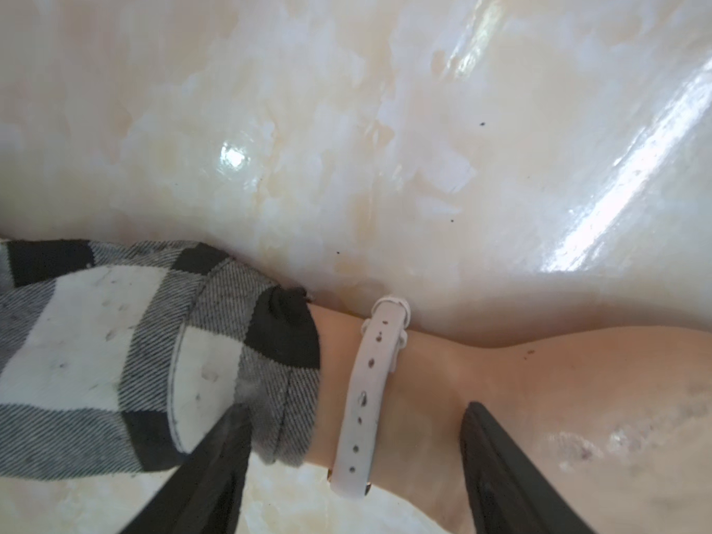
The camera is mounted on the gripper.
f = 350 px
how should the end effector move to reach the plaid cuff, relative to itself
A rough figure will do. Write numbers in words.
Nine centimetres left, one centimetre up, one centimetre forward
